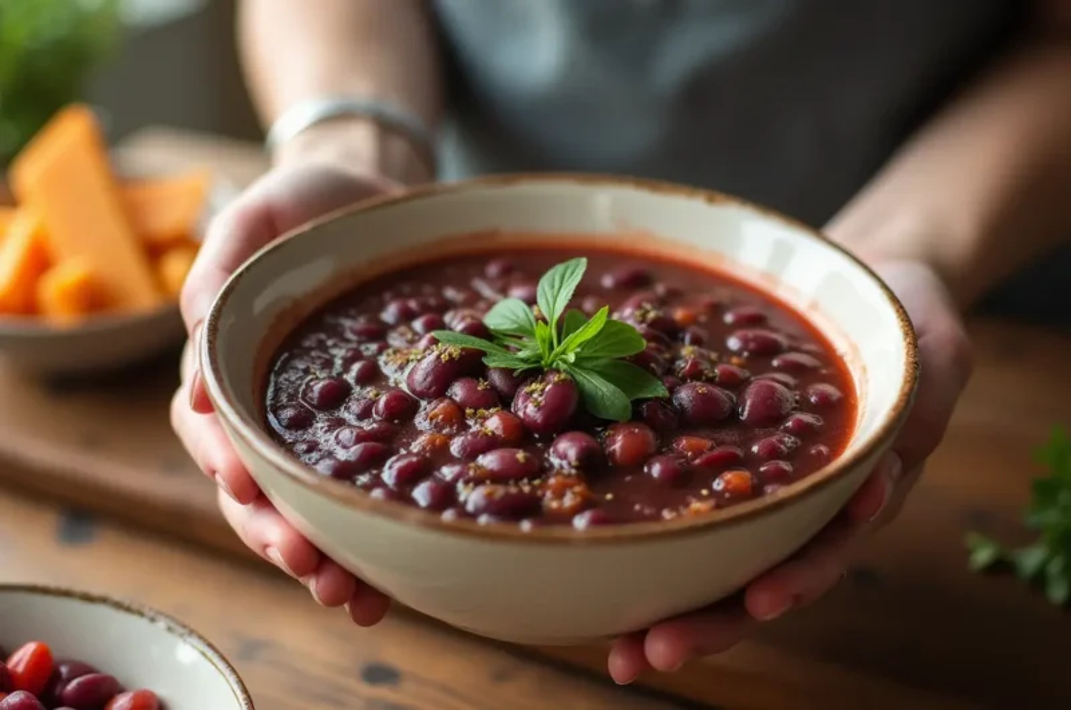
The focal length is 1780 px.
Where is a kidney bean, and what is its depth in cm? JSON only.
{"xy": [502, 503], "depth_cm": 46.0}
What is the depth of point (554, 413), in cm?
48.6
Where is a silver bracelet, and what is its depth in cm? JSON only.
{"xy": [350, 107], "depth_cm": 72.3}
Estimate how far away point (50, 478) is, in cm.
65.0
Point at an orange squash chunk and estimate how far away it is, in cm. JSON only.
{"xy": [85, 206], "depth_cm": 75.9}
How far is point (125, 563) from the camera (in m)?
0.614
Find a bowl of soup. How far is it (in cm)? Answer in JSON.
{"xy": [557, 395], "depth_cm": 48.6}
